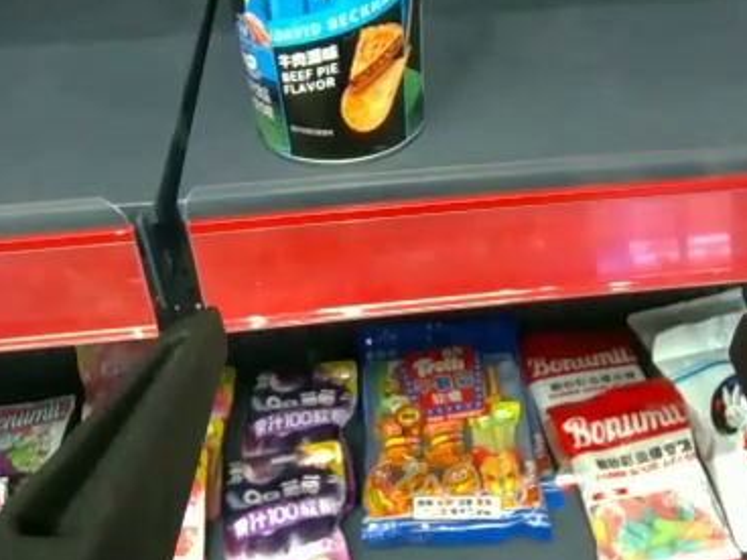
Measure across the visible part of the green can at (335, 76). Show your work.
Real span ≈ 6.1 cm
Edge pixels: (246, 76), (423, 76)
Span in the image = 423 - 246 = 177 px
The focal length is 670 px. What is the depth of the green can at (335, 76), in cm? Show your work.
Depth = focal length × real span / span in the image = 670 × 6.1 / 177 = 23.1 cm
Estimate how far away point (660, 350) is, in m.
0.636
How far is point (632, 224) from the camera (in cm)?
23.5
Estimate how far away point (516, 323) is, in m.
0.718
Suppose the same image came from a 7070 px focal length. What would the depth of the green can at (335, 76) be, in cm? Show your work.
Depth = focal length × real span / span in the image = 7070 × 6.1 / 177 = 243.7 cm
